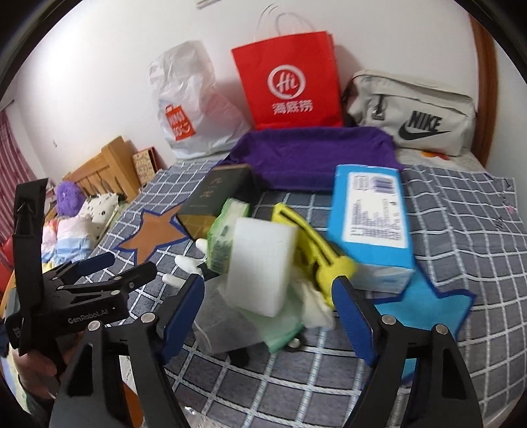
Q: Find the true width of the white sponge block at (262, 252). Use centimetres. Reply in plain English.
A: In reality, the white sponge block at (262, 252) is 5.4cm wide.
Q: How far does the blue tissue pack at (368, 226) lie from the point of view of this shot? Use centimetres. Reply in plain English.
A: The blue tissue pack at (368, 226) is at a depth of 18.1cm.
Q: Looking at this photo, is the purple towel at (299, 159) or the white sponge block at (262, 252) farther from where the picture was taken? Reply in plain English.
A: Comparing how far the purple towel at (299, 159) and the white sponge block at (262, 252) are from the camera, the farther is the purple towel.
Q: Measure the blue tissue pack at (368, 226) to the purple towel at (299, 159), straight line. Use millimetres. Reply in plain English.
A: The segment joining the blue tissue pack at (368, 226) and the purple towel at (299, 159) has a length of 258mm.
